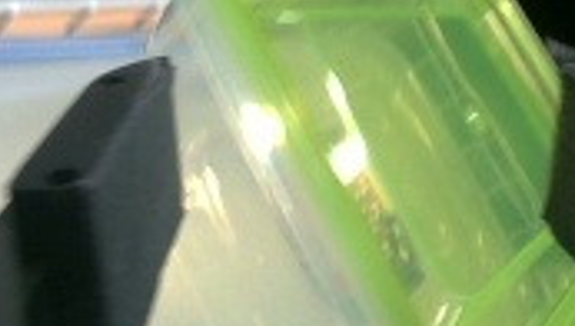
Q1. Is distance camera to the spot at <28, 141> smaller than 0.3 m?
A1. yes

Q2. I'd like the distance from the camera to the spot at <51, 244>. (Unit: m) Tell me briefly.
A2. Somewhere near 0.083 m.

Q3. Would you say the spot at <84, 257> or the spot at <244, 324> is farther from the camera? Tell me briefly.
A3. Looks like the spot at <244, 324>.

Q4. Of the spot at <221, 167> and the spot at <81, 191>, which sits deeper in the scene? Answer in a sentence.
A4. It's the spot at <221, 167>.

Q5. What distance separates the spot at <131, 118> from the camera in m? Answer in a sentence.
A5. I'd say 0.096 m.

